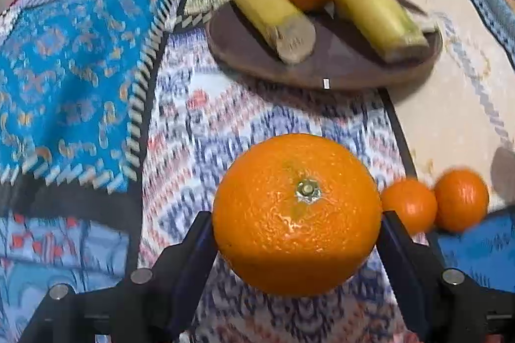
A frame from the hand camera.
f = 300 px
Judging by the image, how wide do you think the big orange near (296, 206) is? Report lengths in mm. -> 59
Report the depth value at the brown plate. Report lengths in mm. -> 222
Camera-to-big orange near (296, 206) range? Report lengths in mm. -> 93
